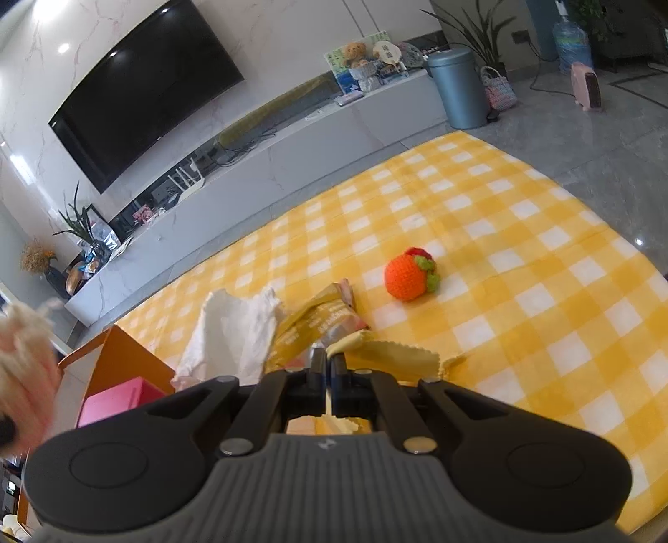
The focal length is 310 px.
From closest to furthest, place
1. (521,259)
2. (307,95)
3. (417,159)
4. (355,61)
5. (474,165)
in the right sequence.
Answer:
(521,259), (474,165), (417,159), (355,61), (307,95)

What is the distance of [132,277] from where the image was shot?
1.891m

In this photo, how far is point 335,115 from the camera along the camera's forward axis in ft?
4.703

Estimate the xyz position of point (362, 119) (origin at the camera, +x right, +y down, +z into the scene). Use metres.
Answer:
(0.168, -0.836, 1.460)

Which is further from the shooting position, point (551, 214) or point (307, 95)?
point (307, 95)

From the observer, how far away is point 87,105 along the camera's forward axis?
1.223 metres

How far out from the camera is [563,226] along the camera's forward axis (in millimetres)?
249

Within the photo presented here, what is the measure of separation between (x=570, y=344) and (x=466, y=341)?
0.087 m

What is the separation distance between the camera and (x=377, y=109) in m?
1.431

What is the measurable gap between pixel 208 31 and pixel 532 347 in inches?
71.95

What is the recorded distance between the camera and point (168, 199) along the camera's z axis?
1800 millimetres

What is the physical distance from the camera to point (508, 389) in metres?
0.188

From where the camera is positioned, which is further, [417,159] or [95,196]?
[95,196]

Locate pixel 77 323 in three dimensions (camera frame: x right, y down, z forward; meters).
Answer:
(-2.324, 0.389, 2.171)

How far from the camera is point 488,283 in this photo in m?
0.255

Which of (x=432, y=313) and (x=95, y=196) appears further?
(x=95, y=196)

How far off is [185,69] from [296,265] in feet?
5.183

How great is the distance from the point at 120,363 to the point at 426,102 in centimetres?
171.1

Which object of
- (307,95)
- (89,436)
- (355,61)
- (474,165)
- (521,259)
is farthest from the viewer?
(307,95)

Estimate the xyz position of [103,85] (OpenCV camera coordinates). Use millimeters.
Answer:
(-1308, -1138, 1175)

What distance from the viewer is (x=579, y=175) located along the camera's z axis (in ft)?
2.592

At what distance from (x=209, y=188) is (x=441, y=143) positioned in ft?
4.738

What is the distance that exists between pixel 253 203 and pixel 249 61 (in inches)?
33.12
